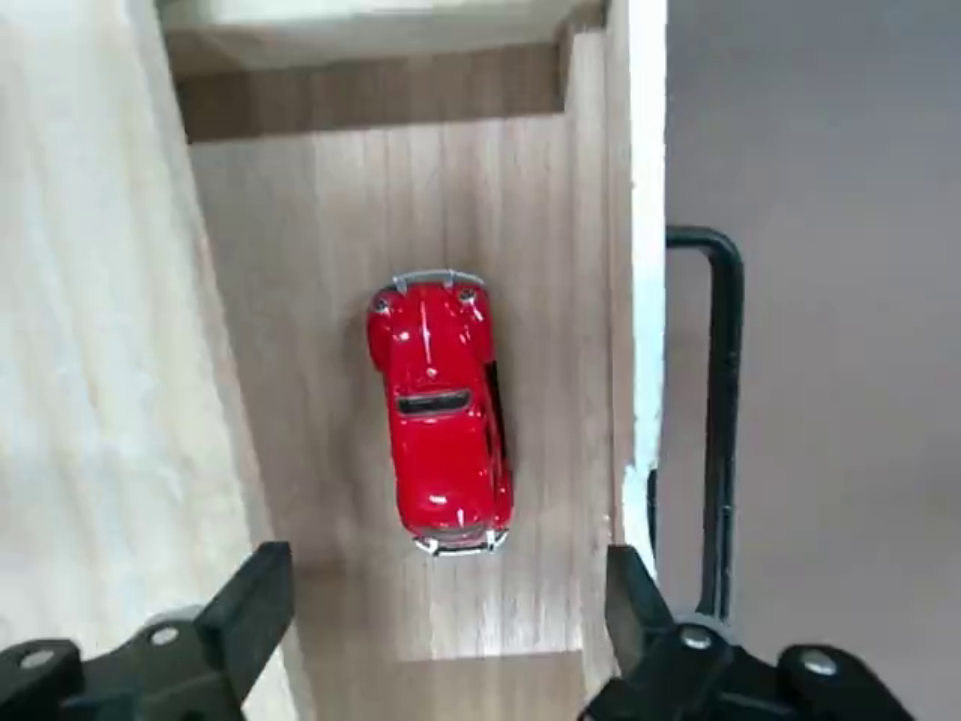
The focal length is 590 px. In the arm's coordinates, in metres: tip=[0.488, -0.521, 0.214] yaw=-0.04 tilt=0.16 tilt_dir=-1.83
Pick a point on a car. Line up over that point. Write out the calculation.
Car: at (439, 433)
Where the gripper would land: (467, 466)
Error right in the image ≈ -0.010 m
Error up in the image ≈ 0.013 m
Image right, in the arm's axes = (cos(yaw), sin(yaw)) = (cos(-0.04), sin(-0.04)) = (0.999, -0.040)
Image up, in the arm's axes = (-sin(yaw), cos(yaw)) = (0.040, 0.999)
Move = error right · image right + error up · image up = -0.010 · (0.999, -0.040) + 0.013 · (0.040, 0.999) = (-0.009, 0.013) m
Target = tip + move = (0.488, -0.521) + (-0.009, 0.013) = (0.479, -0.508) m
Distance to move = √((-0.009)² + 0.013²) = 0.016 m
Lined up before the move (within 0.02 m)? 0.016 < 0.02, so yes
